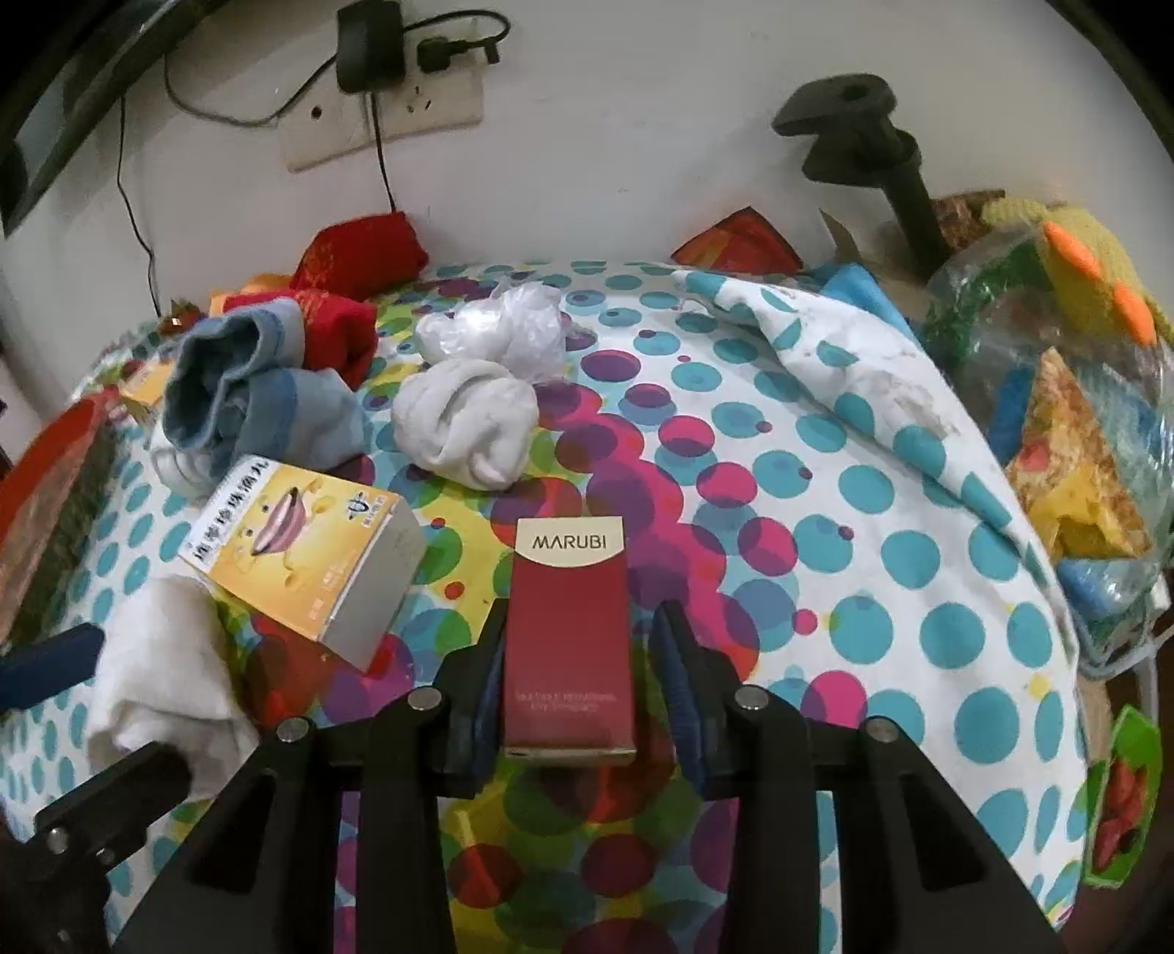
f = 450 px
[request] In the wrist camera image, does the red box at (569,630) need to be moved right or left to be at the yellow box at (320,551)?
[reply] left
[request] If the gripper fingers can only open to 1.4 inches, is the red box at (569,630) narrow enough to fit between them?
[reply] yes
